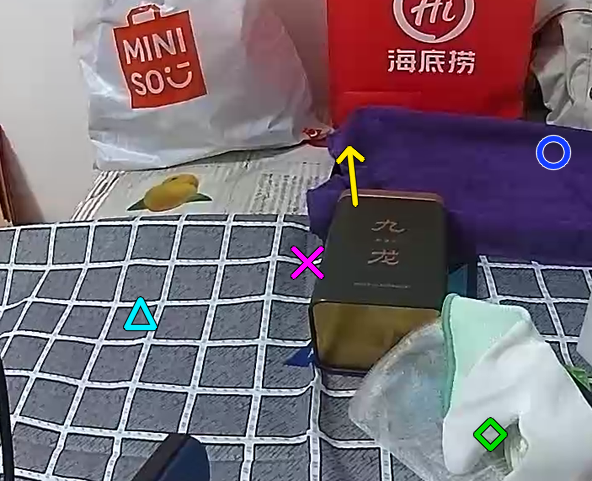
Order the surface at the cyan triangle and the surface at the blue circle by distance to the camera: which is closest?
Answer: the surface at the cyan triangle
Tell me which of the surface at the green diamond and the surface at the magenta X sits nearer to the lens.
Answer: the surface at the green diamond
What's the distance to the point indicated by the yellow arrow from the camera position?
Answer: 49.7 cm
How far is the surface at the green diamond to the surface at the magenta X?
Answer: 22.0 cm
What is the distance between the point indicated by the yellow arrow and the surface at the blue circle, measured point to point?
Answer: 23.2 cm
